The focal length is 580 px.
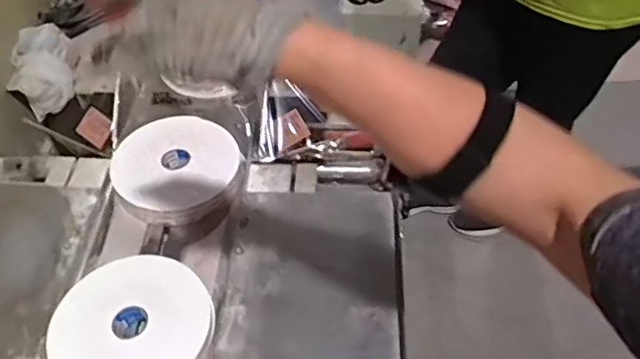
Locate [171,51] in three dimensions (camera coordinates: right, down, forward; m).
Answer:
(-0.087, -0.076, 0.343)

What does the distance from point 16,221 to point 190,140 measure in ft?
0.84

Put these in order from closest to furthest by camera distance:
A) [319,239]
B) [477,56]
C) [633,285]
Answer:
[633,285]
[319,239]
[477,56]

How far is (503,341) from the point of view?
1545 millimetres

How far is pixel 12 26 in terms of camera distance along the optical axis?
971 millimetres

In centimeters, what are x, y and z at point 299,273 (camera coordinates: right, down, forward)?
(-2.5, 11.5, 70.9)

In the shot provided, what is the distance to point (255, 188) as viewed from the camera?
2.719 ft

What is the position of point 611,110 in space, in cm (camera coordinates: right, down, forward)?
(94.8, -22.6, 188.9)

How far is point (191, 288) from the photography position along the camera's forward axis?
27.31 inches

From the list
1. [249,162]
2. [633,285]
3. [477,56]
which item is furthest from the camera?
[477,56]

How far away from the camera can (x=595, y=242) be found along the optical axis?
32.0 cm

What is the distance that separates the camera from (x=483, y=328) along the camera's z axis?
156.1cm

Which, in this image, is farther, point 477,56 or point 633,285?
point 477,56

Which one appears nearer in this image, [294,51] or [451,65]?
[294,51]

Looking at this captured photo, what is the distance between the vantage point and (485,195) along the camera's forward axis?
36.9cm

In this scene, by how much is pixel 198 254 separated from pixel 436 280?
3.172 ft

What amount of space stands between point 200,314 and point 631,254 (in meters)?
0.50

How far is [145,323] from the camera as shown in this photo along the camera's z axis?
672mm

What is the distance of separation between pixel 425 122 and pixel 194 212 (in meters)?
0.49

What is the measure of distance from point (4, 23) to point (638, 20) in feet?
3.73

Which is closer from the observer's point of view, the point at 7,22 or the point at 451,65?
the point at 7,22

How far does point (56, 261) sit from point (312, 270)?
1.081 ft

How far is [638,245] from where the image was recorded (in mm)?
292
